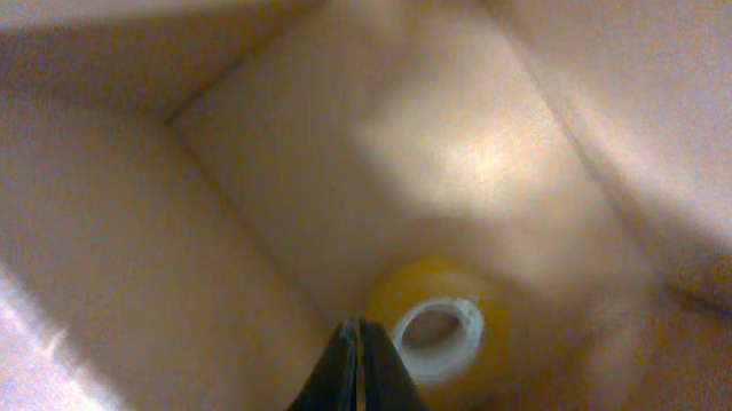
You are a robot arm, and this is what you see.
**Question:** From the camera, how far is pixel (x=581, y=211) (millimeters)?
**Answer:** 158 mm

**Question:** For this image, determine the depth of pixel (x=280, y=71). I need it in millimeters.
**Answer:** 151 mm

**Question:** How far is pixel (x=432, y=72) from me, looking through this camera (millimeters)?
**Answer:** 150 mm

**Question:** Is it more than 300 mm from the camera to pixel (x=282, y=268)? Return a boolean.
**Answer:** False

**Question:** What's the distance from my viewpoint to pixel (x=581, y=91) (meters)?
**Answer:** 0.151 m

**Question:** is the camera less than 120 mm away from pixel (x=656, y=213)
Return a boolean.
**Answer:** False

